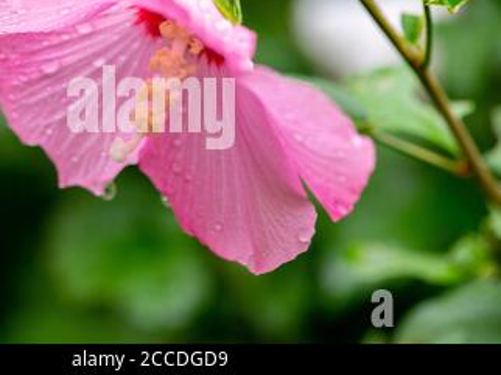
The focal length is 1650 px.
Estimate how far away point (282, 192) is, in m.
0.298
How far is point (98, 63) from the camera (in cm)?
31.9
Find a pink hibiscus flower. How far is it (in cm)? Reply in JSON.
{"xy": [143, 41], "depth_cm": 31.7}
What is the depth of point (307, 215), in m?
0.295
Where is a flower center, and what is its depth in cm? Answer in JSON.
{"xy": [161, 81], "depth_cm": 29.8}
